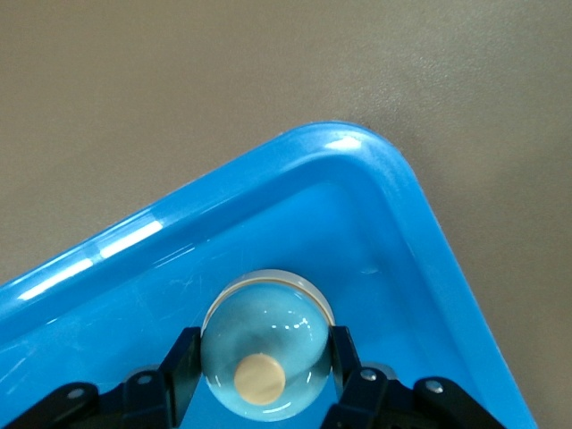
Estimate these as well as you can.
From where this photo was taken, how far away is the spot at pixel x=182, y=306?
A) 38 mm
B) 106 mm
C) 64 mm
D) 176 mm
D) 176 mm
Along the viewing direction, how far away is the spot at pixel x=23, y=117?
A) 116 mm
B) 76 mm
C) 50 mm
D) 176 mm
D) 176 mm
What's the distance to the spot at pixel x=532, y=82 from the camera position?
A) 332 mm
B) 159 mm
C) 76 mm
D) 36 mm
B) 159 mm
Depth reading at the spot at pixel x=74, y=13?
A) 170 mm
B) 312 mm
A) 170 mm
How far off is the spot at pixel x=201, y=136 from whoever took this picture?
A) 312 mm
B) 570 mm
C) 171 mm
C) 171 mm
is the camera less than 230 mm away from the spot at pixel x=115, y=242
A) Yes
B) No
A) Yes
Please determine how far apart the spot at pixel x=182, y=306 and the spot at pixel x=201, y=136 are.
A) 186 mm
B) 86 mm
B) 86 mm
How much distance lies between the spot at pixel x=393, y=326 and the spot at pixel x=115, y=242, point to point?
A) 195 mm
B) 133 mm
B) 133 mm
